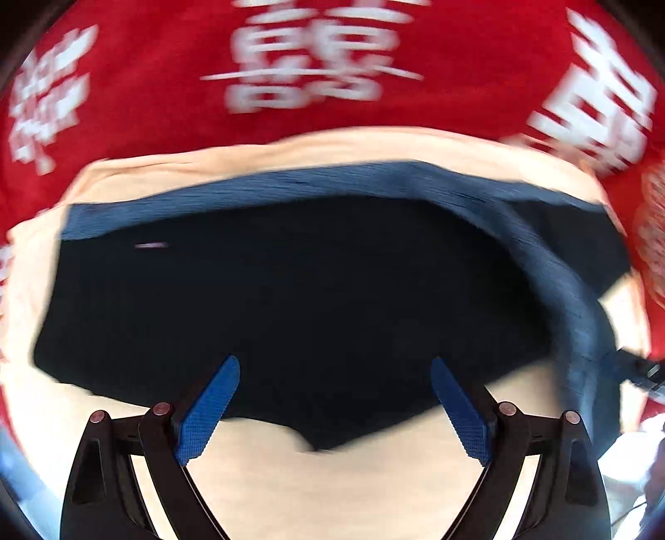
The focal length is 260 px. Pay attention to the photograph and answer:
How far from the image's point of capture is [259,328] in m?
0.16

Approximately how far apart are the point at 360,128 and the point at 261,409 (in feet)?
0.81

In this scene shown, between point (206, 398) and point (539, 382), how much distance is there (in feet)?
0.80

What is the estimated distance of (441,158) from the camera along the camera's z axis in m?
0.21

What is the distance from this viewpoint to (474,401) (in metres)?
0.07

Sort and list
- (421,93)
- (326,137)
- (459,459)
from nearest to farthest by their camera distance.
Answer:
(459,459) < (421,93) < (326,137)

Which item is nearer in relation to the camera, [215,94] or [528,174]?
[215,94]

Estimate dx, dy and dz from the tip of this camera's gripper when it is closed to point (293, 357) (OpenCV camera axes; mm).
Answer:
(-25, 12, 19)

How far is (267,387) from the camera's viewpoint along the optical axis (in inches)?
5.70

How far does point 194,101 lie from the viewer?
16.1cm

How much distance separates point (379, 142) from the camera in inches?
8.38

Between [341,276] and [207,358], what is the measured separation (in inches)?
4.12

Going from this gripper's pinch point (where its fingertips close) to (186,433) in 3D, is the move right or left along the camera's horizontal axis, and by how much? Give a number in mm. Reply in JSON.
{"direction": "left", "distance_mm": 45}

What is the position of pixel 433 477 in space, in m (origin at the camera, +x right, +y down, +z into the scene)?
(0.075, 0.148, 0.140)

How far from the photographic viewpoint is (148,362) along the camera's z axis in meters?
0.14

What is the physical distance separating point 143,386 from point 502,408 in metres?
0.21

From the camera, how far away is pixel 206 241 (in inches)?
6.82

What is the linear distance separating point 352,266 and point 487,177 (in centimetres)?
18.0

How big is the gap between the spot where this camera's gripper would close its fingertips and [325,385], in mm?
32

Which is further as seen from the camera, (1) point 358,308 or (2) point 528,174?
(2) point 528,174

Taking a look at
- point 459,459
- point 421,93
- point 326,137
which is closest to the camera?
point 459,459

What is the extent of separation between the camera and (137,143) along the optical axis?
0.18 metres

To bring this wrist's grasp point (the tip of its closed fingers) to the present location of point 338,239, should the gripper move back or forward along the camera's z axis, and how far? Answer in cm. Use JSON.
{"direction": "forward", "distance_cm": 4.7}

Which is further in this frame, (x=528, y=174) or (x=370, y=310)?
(x=528, y=174)

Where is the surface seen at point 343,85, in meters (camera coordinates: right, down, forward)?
(0.008, -0.160, 0.165)

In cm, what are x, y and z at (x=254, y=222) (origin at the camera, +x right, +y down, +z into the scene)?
(-5.9, -4.4, 18.1)

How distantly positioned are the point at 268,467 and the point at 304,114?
0.29 m
